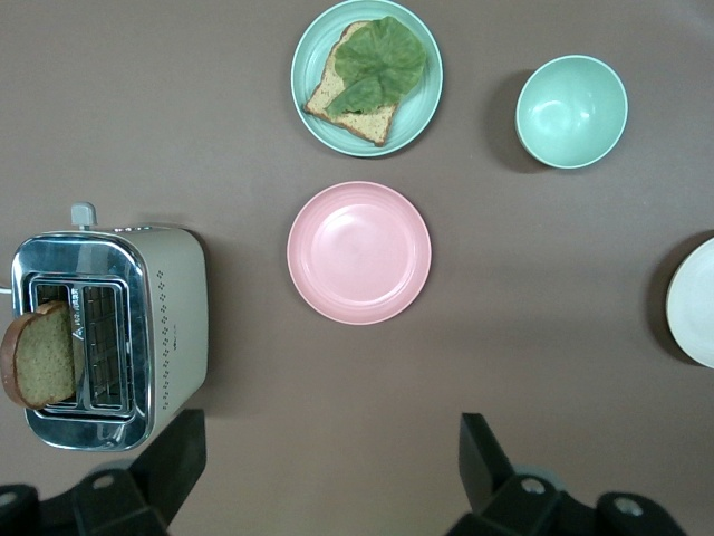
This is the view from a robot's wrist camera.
How far does the pink plate near (359, 254) lie from the point of view of this shot? Give it in inches. Round it.
Answer: The camera is separated from the pink plate near (359, 254) by 24 inches.
How far does the camera sit from the spot at (416, 35)? Give it in inches. Round it.
Answer: The camera is separated from the spot at (416, 35) by 22 inches.
Camera-to-spot at (8, 214) range? Give it in inches. Round it.
Answer: The photo places the spot at (8, 214) at a depth of 25 inches.
Is the spot at (431, 419) less than 60 inches from the camera? Reply YES or NO.
Answer: YES
Camera distance of the spot at (656, 423)? Give it in inches. Round it.
Answer: Relative to the camera, the spot at (656, 423) sits at a depth of 25 inches.
Give the depth of the spot at (418, 319) relative to the camera. Give it in inches. Round it.
Answer: In this image, the depth of the spot at (418, 319) is roughly 25 inches.
Not the pixel distance, the real one: how far is the spot at (418, 319) from the pink plate near (359, 254)? Give it in inches. Round it.
Answer: The direct distance between the spot at (418, 319) and the pink plate near (359, 254) works out to 5 inches.
